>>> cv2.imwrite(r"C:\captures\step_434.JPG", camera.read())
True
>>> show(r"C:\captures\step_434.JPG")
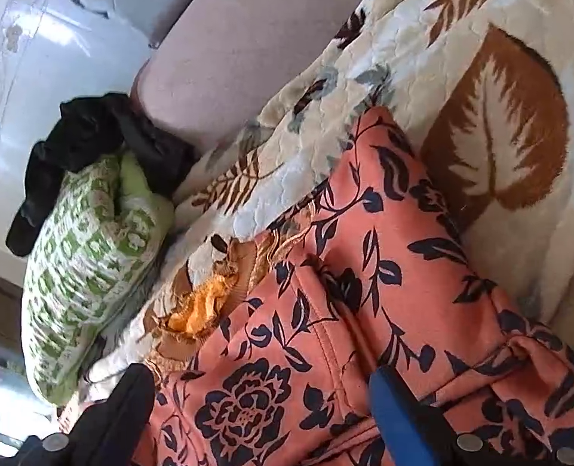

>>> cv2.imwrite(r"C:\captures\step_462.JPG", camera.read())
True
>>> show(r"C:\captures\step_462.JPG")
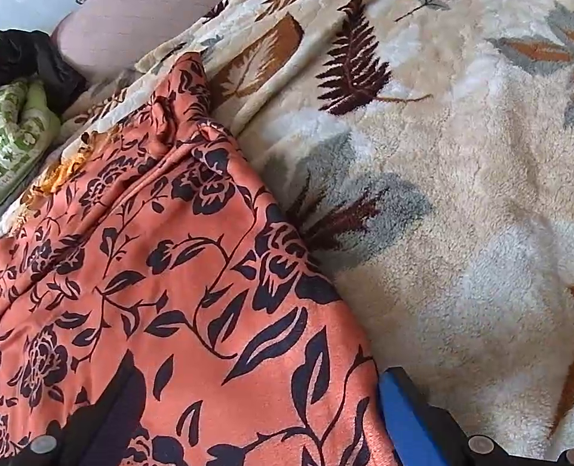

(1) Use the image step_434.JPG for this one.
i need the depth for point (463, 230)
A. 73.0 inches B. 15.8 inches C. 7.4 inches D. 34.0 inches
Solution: C. 7.4 inches
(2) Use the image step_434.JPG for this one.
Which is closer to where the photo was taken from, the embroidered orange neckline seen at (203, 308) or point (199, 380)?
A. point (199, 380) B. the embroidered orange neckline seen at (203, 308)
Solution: A. point (199, 380)
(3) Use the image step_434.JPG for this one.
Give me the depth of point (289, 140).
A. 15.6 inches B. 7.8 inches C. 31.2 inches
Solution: A. 15.6 inches
